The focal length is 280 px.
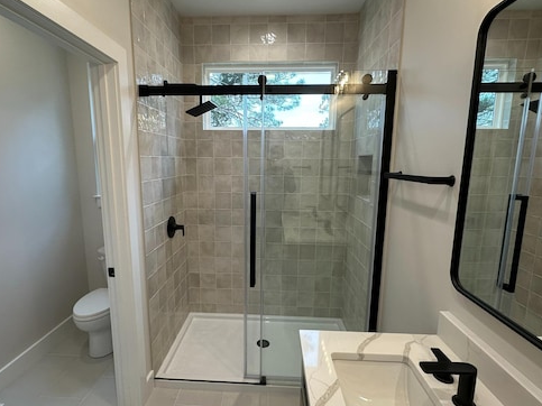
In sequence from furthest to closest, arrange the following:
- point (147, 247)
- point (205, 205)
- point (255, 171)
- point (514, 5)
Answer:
point (205, 205)
point (255, 171)
point (147, 247)
point (514, 5)

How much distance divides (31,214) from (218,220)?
4.94 ft

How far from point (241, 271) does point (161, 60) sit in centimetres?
199

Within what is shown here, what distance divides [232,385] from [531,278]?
6.16ft

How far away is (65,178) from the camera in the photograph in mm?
2489

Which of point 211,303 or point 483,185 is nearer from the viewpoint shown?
point 483,185

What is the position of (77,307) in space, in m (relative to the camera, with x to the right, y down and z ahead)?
(-1.53, 0.83, 2.13)

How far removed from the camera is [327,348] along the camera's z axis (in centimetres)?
106

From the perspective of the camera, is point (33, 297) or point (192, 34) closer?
point (33, 297)

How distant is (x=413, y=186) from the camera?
150 cm

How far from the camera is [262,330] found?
222cm

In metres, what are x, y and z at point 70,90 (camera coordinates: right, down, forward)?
(-1.89, -1.05, 2.57)

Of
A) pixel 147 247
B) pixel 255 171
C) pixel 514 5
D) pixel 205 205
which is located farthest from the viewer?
pixel 205 205

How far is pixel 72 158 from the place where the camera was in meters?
2.58

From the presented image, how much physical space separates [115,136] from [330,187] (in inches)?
63.6

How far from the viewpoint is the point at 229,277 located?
2846mm

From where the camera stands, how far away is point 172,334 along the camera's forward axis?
2357 millimetres

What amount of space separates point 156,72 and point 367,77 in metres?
1.45

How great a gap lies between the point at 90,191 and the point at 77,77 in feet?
3.48

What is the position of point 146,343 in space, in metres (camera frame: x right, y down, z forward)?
(-0.85, 0.96, 1.86)

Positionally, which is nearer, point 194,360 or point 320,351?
point 320,351

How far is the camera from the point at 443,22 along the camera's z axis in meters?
1.25

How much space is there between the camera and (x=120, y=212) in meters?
1.56
